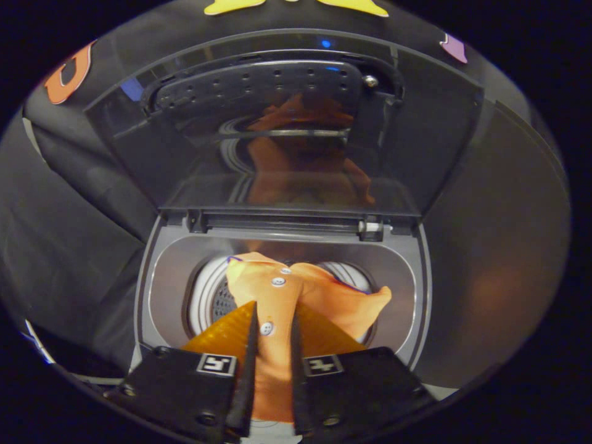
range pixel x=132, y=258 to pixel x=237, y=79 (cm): 108
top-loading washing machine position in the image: x=169, y=271
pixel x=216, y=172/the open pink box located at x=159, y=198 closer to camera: Not in frame.
